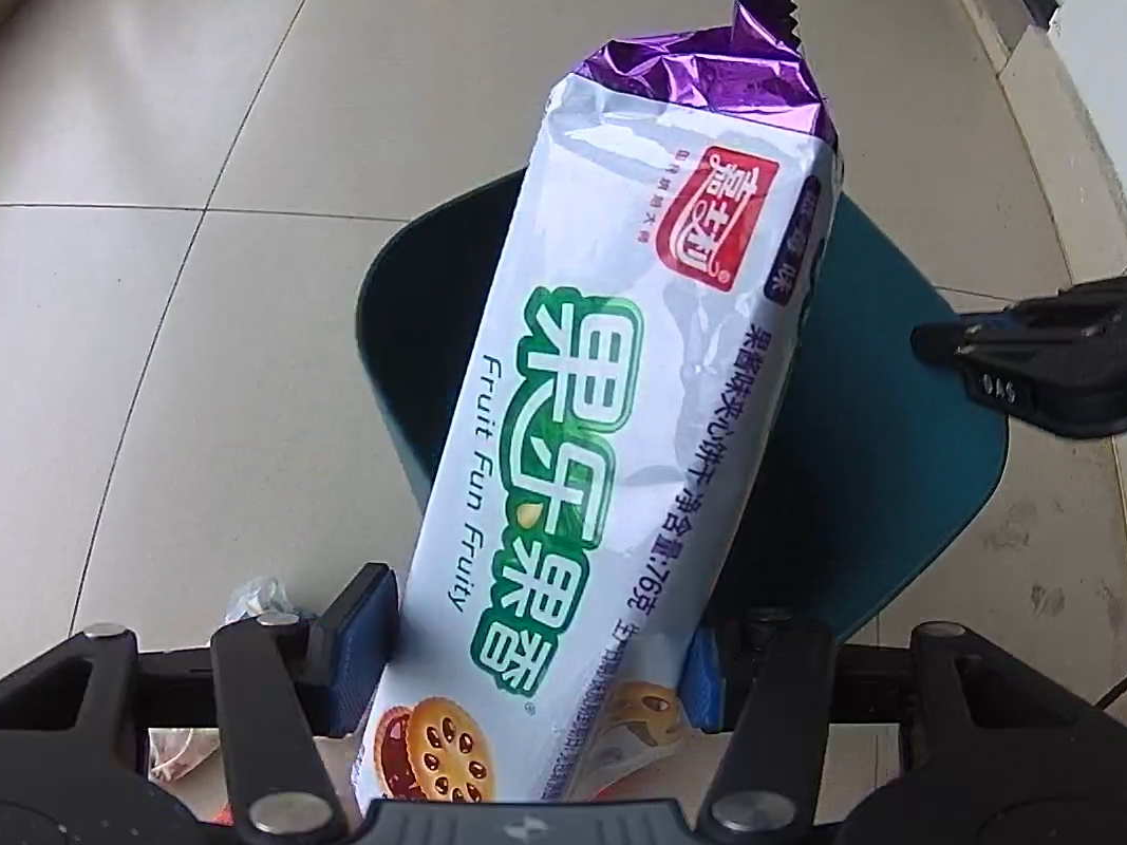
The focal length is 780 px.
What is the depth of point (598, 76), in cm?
11.4
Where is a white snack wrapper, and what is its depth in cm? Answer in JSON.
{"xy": [663, 247], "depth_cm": 10.6}
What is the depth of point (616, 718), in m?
0.115
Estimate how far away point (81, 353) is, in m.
0.610
